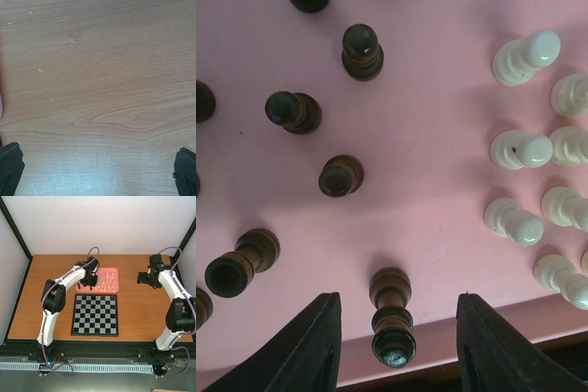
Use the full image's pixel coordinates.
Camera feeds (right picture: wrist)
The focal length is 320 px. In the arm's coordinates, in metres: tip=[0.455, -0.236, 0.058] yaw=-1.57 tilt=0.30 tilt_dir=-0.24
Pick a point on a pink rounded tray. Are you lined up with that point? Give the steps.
Pink rounded tray: at (417, 212)
Spot straight below the gripper: (398, 298)
Error right in the image: about 0.010 m
Error up in the image: about 0.022 m
Image right, in the arm's axes = (cos(yaw), sin(yaw)) = (cos(-1.57), sin(-1.57)) = (0.001, -1.000)
Image up, in the arm's axes = (-sin(yaw), cos(yaw)) = (1.000, 0.001)
Move = error right * image right + error up * image up = 0.010 * (0.001, -1.000) + 0.022 * (1.000, 0.001) = (0.022, -0.010) m
New position = tip + move = (0.455, -0.236) + (0.022, -0.010) = (0.477, -0.246) m
Length of the move = sqrt(0.022^2 + (-0.010)^2) = 0.024 m
Lined up (within 0.02 m)? 0.024 >= 0.02, so no
